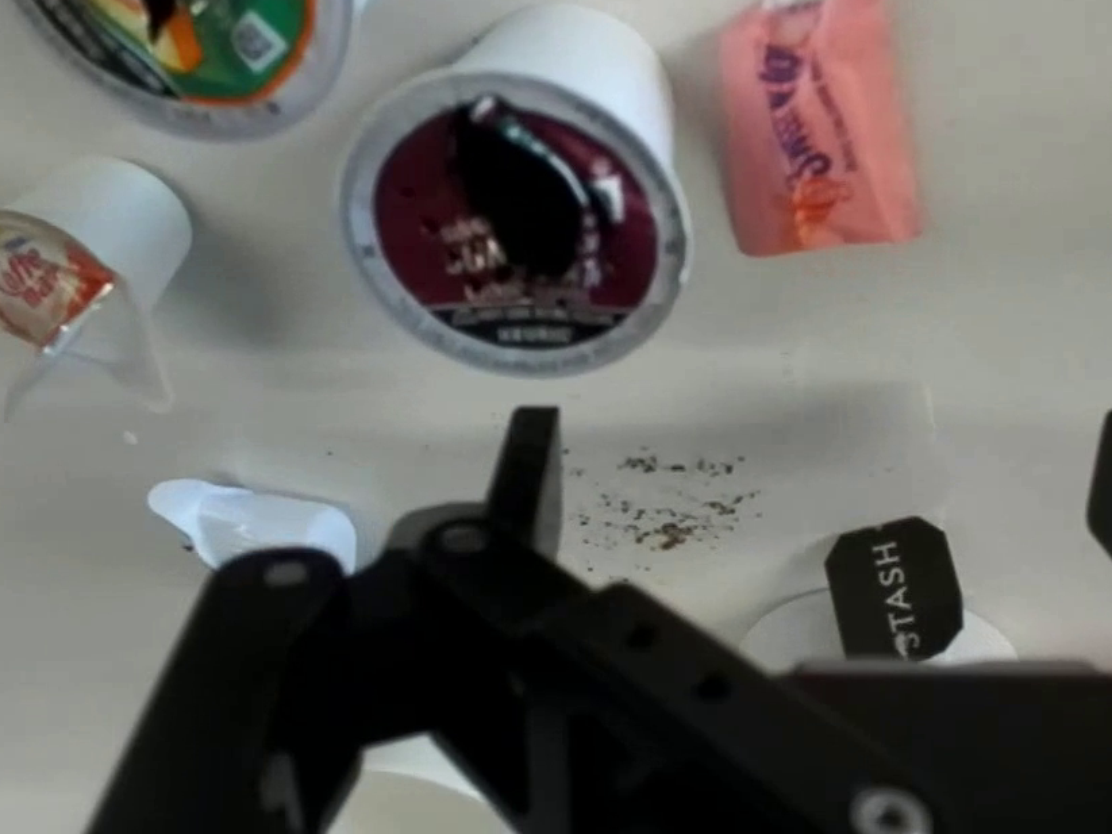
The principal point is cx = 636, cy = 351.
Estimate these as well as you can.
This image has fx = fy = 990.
**Question:** Provide the 3D position vector of the tag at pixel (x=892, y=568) in the camera's frame, axes x right, y down, z forward, in centimeters.
**Answer:** (5.7, 4.8, 22.0)

**Question:** Estimate the camera-relative 3D coordinates of the pink packet. Units: centimeters. Axes: x right, y down, z forward.
**Answer:** (3.0, -3.4, 16.4)

